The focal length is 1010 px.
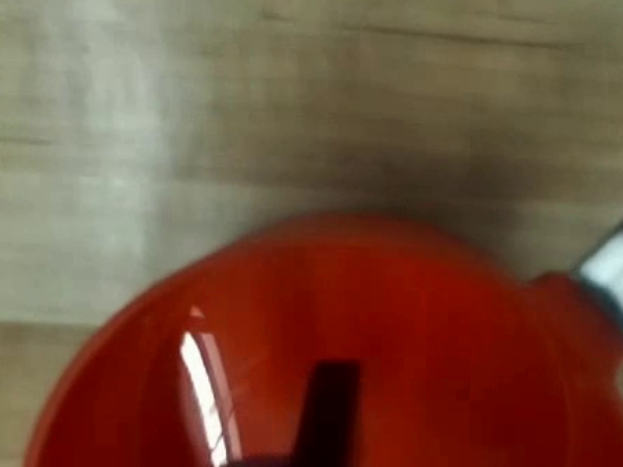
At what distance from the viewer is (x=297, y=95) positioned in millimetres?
180

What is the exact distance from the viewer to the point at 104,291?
18.8 cm

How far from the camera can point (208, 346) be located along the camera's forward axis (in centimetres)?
16.9

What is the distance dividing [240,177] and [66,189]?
0.03 meters

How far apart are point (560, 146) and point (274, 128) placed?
0.05 m

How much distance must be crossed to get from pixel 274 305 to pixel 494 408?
40 millimetres

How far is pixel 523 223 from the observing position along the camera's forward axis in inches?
7.01

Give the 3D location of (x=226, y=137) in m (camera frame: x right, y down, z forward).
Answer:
(-0.014, -0.017, 0.182)

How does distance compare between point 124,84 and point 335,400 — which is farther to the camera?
point 124,84

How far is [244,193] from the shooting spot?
0.600ft

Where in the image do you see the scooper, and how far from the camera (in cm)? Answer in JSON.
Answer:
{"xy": [462, 398], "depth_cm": 16.4}

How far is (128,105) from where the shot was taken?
0.602 feet

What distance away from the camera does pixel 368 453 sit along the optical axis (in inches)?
6.66

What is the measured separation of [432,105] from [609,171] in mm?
34

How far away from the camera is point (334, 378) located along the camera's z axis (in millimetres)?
146

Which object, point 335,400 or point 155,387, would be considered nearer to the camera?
point 335,400

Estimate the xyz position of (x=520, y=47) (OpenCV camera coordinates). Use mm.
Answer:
(36, -32, 175)

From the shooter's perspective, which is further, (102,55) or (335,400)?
(102,55)
